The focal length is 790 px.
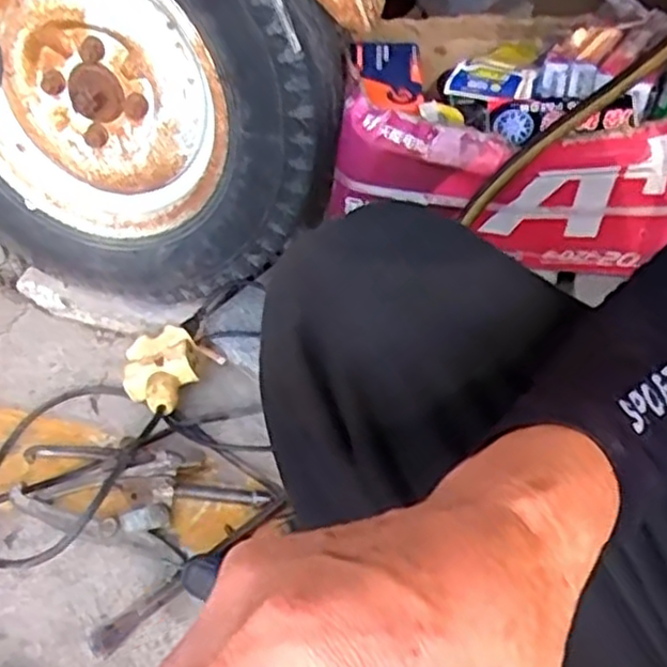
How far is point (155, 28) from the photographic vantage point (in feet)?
2.550

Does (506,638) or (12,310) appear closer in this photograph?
(506,638)

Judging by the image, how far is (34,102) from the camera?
2.754 ft

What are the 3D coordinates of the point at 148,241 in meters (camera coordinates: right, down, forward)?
(-0.216, -0.108, 0.893)

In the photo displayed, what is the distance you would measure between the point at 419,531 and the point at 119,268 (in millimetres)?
737

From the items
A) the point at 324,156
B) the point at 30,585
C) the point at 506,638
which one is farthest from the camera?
the point at 324,156

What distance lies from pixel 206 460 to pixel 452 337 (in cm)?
51.1

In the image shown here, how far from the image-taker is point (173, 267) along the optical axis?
900mm

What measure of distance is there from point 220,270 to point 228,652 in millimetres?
726

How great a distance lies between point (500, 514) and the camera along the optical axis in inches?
9.38

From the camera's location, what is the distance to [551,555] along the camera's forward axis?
23.3cm

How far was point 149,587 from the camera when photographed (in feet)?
2.367

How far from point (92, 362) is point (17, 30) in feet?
1.263

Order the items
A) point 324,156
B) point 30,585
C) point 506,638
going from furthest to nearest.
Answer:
point 324,156 > point 30,585 > point 506,638

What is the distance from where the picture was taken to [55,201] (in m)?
0.905

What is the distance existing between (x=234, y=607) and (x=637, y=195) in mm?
676

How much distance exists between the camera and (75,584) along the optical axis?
719 mm

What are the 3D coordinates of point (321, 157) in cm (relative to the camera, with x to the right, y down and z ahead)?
(-1.3, -18.2, 80.7)

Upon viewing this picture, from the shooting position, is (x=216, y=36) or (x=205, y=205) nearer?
(x=216, y=36)

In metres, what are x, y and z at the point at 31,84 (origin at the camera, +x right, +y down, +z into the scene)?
(-0.333, -0.275, 0.828)

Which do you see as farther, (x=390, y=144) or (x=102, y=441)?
(x=102, y=441)

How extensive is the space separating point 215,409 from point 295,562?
0.674m

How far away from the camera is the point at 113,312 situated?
0.949 m
